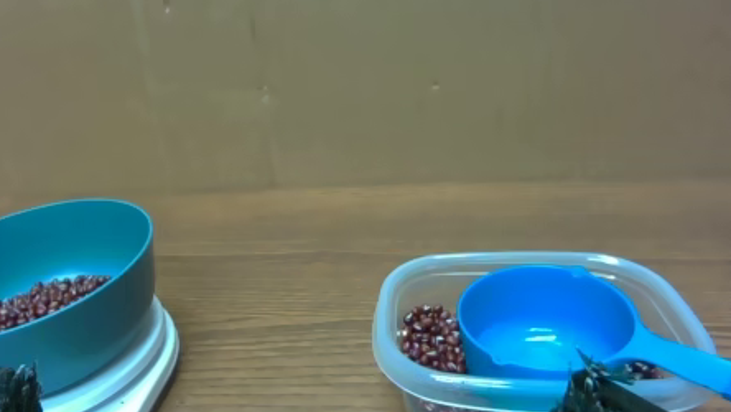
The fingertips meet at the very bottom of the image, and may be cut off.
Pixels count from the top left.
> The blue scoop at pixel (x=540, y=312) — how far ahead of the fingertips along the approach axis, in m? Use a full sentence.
The axial distance from the jaws to the blue scoop at pixel (x=540, y=312) is 0.192 meters.
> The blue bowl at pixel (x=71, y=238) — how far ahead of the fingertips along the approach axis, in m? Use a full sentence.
The axial distance from the jaws to the blue bowl at pixel (x=71, y=238) is 0.296 meters.
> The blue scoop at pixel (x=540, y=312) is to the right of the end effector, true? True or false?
True.
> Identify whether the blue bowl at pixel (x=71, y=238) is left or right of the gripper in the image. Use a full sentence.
To line up with the blue bowl at pixel (x=71, y=238), the gripper must shift left.
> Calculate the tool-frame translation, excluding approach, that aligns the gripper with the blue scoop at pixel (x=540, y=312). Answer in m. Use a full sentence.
To center the blue scoop at pixel (x=540, y=312) on the tool axis, the gripper moves 0.141 meters right and 0.122 meters down.
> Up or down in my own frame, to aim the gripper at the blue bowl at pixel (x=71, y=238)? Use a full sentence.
For pointing at the blue bowl at pixel (x=71, y=238), the required vertical shift in the tool frame is down.
